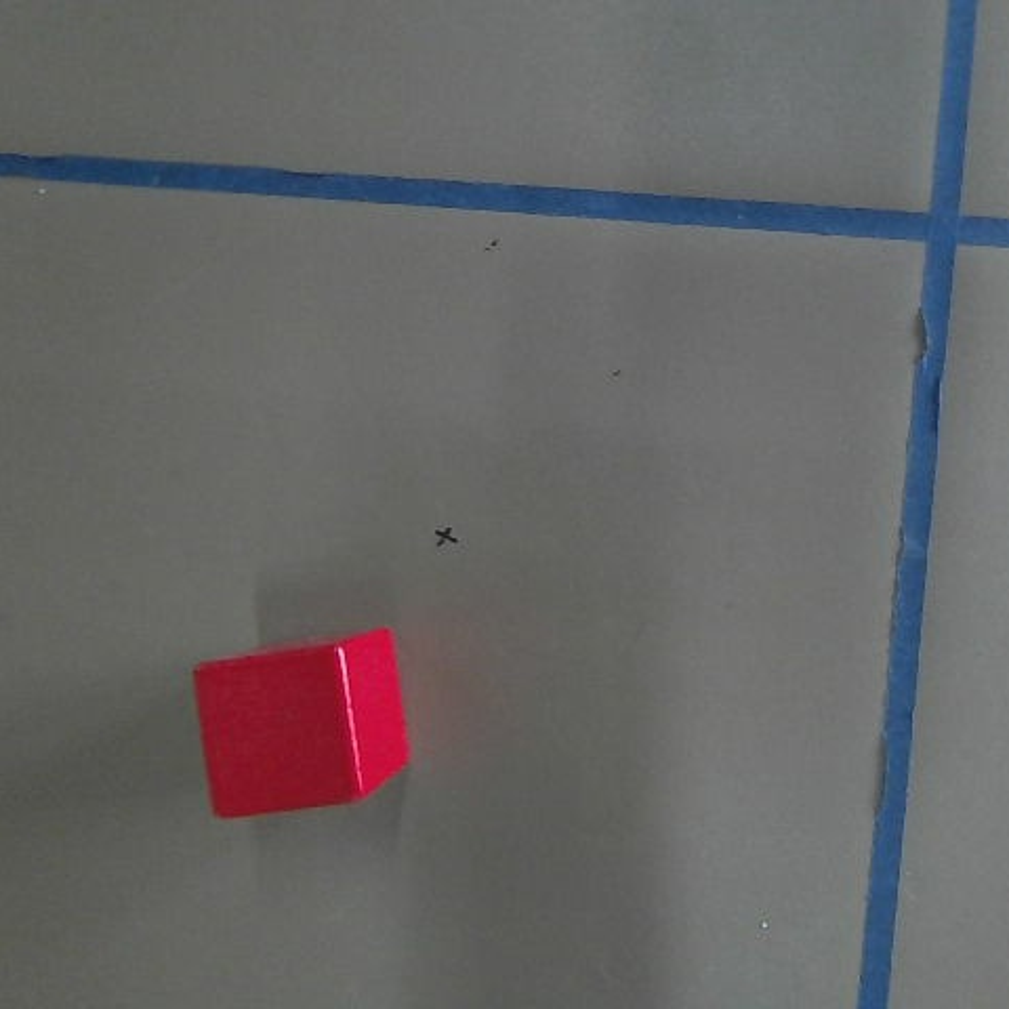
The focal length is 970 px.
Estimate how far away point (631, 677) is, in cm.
34.4
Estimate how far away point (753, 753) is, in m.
0.34
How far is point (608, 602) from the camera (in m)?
0.35
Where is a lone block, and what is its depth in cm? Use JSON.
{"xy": [301, 722], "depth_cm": 30.1}
